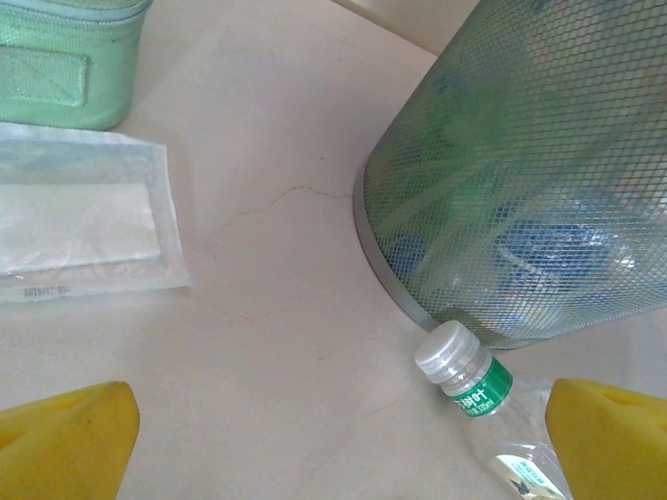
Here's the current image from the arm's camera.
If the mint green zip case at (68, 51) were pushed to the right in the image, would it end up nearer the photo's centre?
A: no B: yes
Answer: B
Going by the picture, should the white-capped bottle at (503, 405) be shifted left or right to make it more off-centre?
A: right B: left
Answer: A
